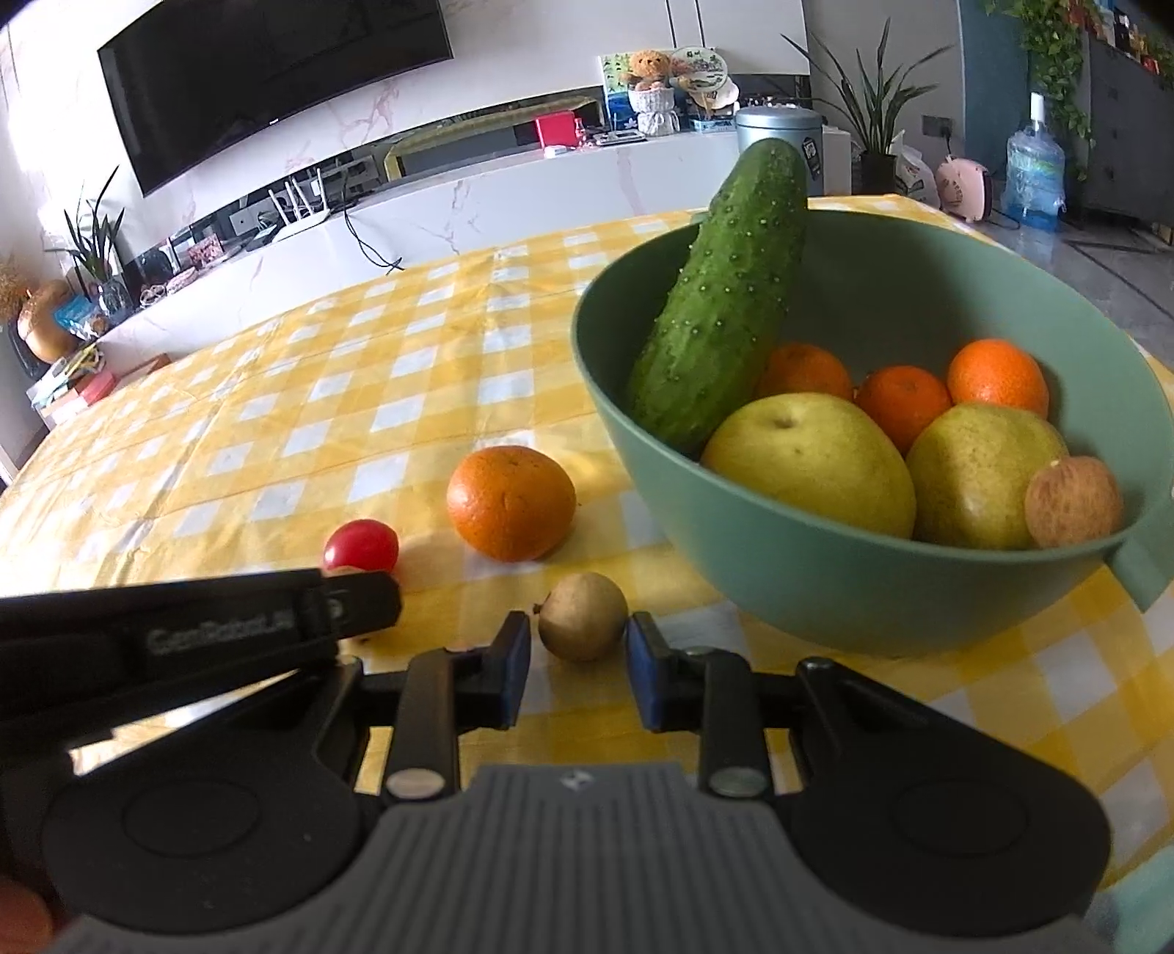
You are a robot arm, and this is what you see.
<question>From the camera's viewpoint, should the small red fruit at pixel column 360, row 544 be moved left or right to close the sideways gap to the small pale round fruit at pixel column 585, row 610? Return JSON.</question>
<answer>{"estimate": "right"}</answer>
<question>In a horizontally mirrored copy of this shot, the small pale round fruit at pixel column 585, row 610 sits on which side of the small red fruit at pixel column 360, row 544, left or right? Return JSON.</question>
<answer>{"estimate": "left"}</answer>
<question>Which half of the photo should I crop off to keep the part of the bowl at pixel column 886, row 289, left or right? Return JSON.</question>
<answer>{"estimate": "left"}</answer>
